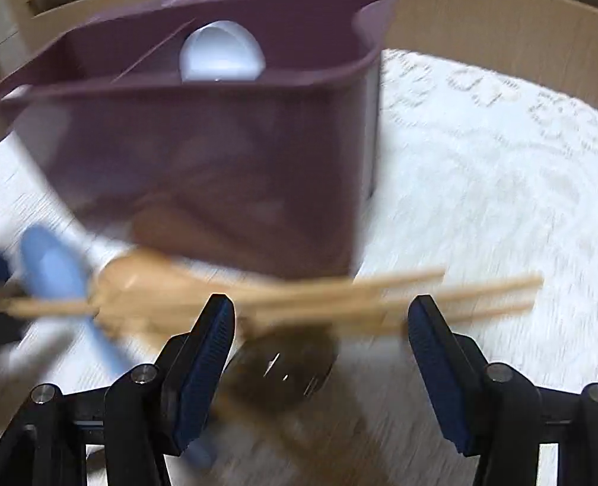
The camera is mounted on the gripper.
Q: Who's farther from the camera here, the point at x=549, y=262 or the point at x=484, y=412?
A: the point at x=549, y=262
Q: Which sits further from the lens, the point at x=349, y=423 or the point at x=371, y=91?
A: the point at x=349, y=423
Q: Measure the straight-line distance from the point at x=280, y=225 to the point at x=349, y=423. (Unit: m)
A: approximately 0.08 meters
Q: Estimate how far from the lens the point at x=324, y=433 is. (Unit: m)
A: approximately 0.13 meters
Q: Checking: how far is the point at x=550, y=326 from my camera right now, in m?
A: approximately 0.14 meters
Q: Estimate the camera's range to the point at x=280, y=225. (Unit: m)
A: approximately 0.14 meters
